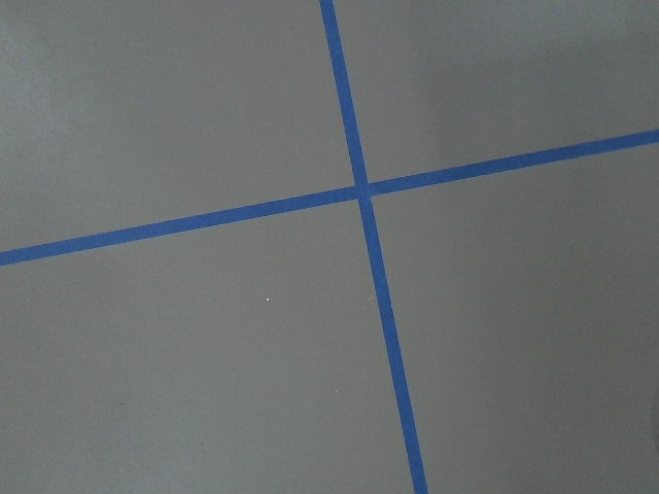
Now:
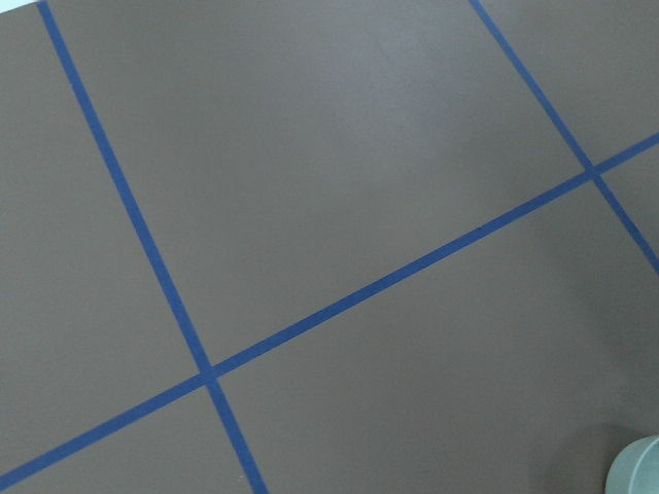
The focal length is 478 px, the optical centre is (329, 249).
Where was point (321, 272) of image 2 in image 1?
[509, 119]
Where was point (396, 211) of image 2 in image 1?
[615, 75]
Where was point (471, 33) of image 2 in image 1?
out of view
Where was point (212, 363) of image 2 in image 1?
[370, 181]
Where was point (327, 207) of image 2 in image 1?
[539, 48]
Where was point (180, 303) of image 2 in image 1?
[353, 108]
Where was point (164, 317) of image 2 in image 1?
[333, 118]
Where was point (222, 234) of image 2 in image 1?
[415, 45]
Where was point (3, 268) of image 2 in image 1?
[185, 19]
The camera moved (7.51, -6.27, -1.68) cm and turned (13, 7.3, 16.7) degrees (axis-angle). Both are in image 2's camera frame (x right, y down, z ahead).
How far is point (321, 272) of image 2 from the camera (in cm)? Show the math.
Same point in image 1: (509, 119)
Lens distortion: small
With the camera's turn undone = (509, 119) rotated by (-13, -7.3, -16.7) degrees = (411, 198)
Shift in x = 411 - 321 = 90 px
Pixels from centre = 411 - 329 = 82 px
Depth = (focal length * move right - pixels from centre * move ahead) / shift = (478 * 7.51 - 82 * (-1.68)) / 90 = (3589.78 - (-137.76)) / 90 = 3727.54 / 90 = 41.4 cm
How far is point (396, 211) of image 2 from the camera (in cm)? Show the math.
Same point in image 1: (615, 75)
Lens distortion: small
With the camera's turn undone = (615, 75) rotated by (-13, -7.3, -16.7) degrees = (484, 139)
Shift in x = 484 - 396 = 88 px
Pixels from centre = 484 - 329 = 155 px
Depth = (focal length * move right - pixels from centre * move ahead) / shift = (478 * 7.51 - 155 * (-1.68)) / 88 = (3589.78 - (-260.4)) / 88 = 3850.18 / 88 = 43.8 cm
